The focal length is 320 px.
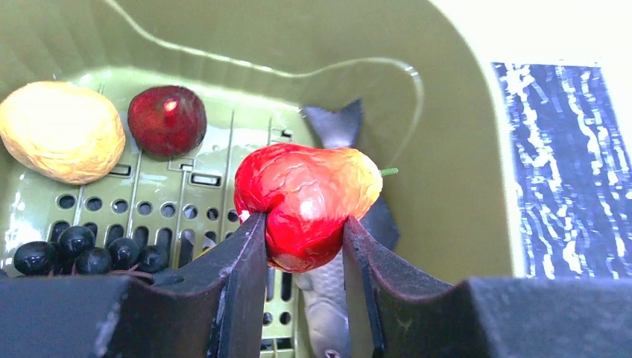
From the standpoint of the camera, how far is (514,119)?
0.448 metres

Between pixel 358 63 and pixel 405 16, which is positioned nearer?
pixel 405 16

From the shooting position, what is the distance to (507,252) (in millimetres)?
158

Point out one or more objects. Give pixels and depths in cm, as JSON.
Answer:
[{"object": "dark red round fruit", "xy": [166, 119], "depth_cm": 19.6}, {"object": "red-orange fruit", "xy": [305, 186], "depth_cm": 12.7}, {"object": "grey fish", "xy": [328, 313], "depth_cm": 22.7}, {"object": "olive-green bin", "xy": [335, 45], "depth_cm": 21.2}]

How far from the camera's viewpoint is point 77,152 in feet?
0.582

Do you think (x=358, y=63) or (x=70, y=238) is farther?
(x=358, y=63)

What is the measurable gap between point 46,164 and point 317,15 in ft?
0.573

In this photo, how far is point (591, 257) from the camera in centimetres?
45.5

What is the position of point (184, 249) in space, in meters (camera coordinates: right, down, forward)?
(-0.091, 0.049, 0.233)

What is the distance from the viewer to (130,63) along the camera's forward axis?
0.231 m

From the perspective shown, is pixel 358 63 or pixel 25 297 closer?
pixel 25 297

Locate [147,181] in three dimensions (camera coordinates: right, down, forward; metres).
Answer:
(-0.118, 0.000, 0.232)

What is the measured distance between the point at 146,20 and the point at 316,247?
175mm

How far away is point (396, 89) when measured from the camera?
0.728 feet

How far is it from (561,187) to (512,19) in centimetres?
24.6

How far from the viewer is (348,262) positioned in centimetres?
11.6

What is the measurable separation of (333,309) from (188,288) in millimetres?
177

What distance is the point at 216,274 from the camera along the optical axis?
8.0 cm
